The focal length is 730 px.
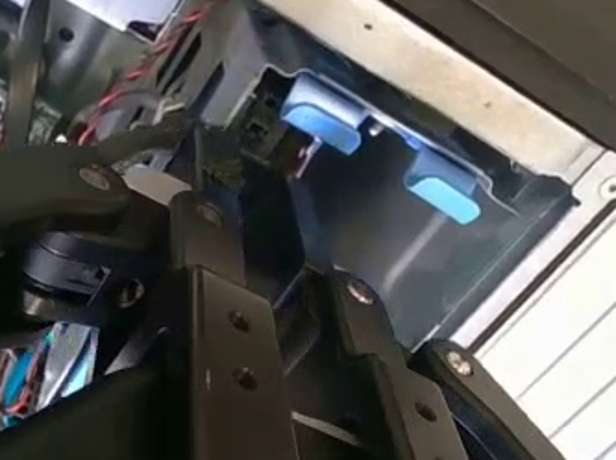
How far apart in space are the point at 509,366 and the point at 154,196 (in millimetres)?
330

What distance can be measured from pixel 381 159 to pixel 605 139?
9.8 cm

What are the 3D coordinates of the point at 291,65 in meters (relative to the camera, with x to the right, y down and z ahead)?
(-0.003, -0.032, 0.144)

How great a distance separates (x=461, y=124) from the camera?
139 mm

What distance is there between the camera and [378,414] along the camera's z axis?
3.65 inches

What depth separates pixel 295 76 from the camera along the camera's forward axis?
145 millimetres

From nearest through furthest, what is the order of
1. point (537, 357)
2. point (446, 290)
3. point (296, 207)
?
point (296, 207) < point (446, 290) < point (537, 357)

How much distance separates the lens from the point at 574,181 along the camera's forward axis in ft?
0.492

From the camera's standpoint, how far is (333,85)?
14.6cm

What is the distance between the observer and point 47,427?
0.071 meters

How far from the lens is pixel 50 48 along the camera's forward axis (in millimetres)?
272

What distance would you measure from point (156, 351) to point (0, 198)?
28 mm

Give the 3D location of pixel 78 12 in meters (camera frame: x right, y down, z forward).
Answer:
(-0.087, -0.083, 0.268)

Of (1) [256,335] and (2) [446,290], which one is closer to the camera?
(1) [256,335]

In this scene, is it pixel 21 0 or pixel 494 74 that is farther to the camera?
pixel 21 0

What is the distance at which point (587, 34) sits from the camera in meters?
0.132

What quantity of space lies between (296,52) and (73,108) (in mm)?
169

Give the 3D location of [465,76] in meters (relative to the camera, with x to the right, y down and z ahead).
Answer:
(0.028, -0.027, 0.134)

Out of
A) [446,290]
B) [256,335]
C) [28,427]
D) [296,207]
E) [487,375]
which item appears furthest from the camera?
[446,290]

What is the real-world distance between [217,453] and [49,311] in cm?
4.3

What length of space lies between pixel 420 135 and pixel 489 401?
0.199 feet

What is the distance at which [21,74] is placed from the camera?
18.4cm
